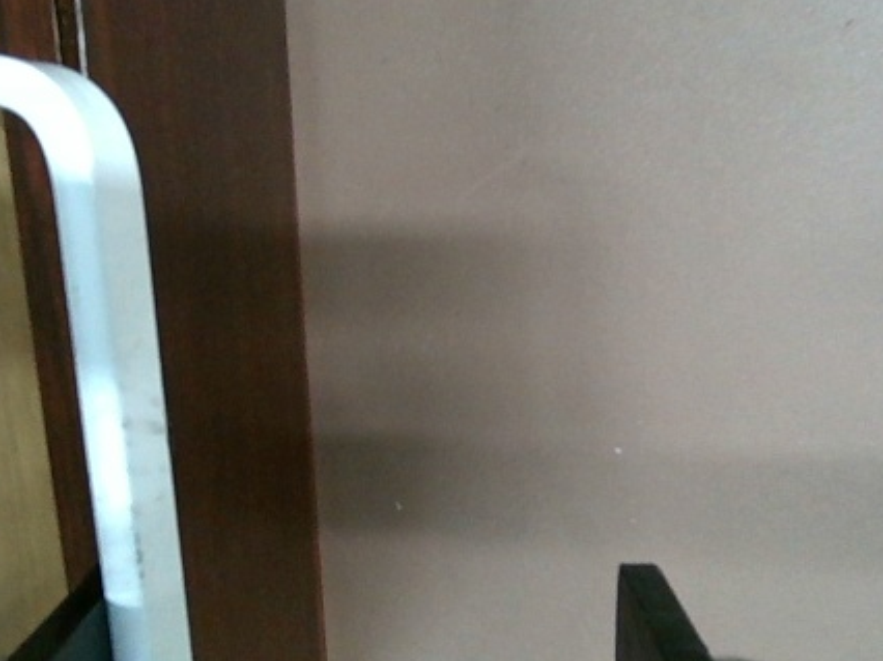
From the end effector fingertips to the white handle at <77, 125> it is 10.9 centimetres.
